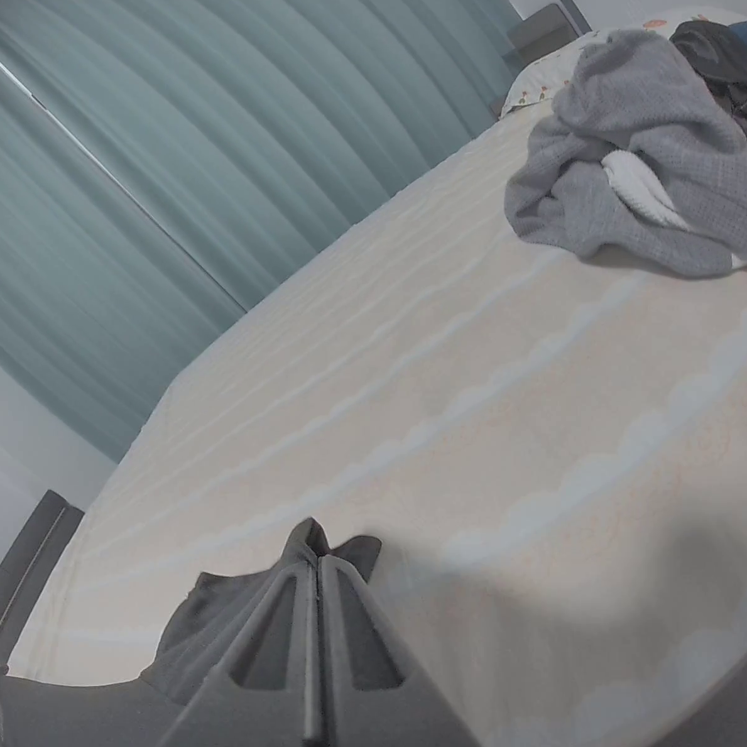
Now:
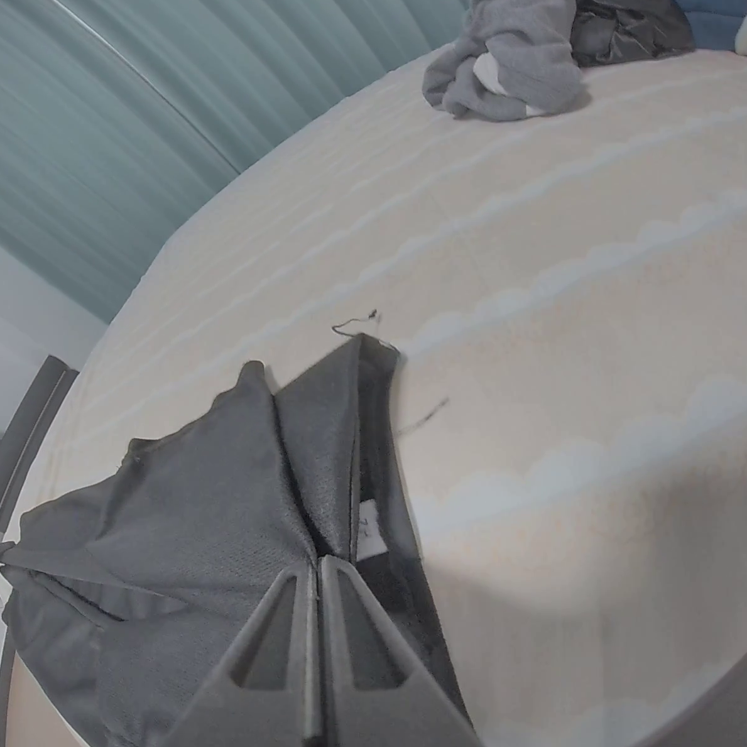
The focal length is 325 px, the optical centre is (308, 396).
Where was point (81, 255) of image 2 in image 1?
[86, 388]
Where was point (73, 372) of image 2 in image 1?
[75, 510]
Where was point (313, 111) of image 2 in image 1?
[317, 242]
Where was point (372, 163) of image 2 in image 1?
[468, 340]
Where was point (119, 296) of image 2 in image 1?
[125, 431]
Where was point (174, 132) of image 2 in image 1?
[178, 267]
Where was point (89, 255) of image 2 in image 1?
[94, 388]
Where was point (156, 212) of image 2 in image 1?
[162, 348]
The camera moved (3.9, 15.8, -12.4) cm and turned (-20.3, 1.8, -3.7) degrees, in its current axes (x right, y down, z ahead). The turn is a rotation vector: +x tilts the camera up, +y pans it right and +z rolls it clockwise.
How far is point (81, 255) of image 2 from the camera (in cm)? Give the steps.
Same point in image 1: (86, 388)
Lens distortion: too large to triangulate
Depth ~ 182.9 cm
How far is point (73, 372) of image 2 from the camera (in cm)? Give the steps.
Same point in image 1: (75, 510)
Lens distortion: too large to triangulate
Depth ~ 201.0 cm
